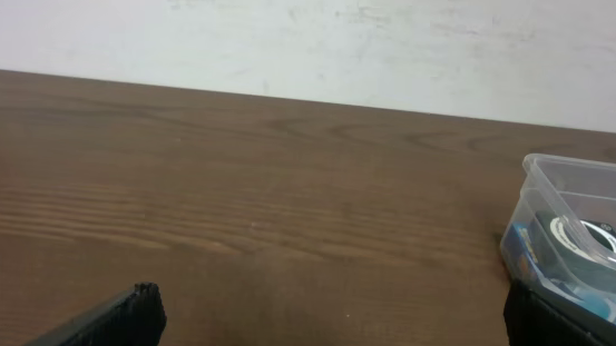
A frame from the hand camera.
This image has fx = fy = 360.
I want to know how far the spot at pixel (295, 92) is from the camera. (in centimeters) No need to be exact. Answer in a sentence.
Relative to the camera, the spot at pixel (295, 92) sits at a depth of 59 centimeters.

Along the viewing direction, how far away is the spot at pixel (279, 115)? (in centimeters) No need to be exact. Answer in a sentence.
From the lens, the spot at pixel (279, 115) is about 55 centimeters away.

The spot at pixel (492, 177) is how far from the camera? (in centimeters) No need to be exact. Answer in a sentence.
Seen from the camera, the spot at pixel (492, 177) lies at a depth of 46 centimeters.

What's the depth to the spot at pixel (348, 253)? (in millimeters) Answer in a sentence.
The z-distance from the camera to the spot at pixel (348, 253) is 329 millimeters.

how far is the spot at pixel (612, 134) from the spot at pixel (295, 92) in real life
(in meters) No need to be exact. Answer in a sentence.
In the real scene, the spot at pixel (295, 92) and the spot at pixel (612, 134) are separated by 0.57 meters, point to point.

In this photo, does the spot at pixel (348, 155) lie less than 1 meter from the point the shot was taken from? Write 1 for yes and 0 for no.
1

